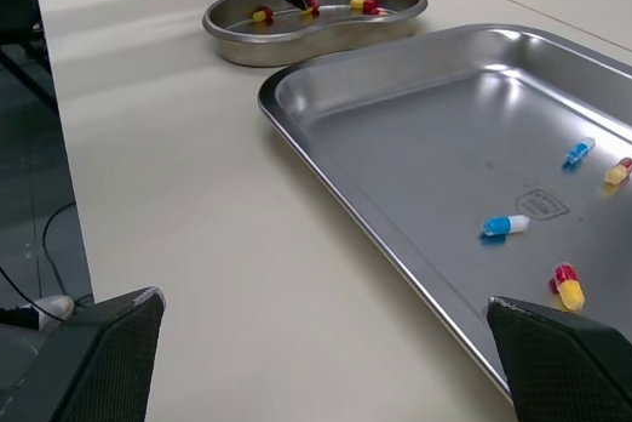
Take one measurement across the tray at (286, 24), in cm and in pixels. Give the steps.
Actual span ≈ 15.6 cm
Edges: (208, 30), (415, 16)
Apparent span = √((415 - 208)² + (30 - 16)²) = 207 px
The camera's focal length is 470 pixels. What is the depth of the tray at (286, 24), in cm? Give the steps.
Distance = focal length × actual span / apparent span = 470 × 15.6 / 207 = 35.4 cm
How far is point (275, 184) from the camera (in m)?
0.25
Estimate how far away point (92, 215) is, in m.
0.24
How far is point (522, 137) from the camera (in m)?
0.27
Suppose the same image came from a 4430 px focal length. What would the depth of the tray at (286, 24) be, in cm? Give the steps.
Distance = focal length × actual span / apparent span = 4430 × 15.6 / 207 = 333.9 cm
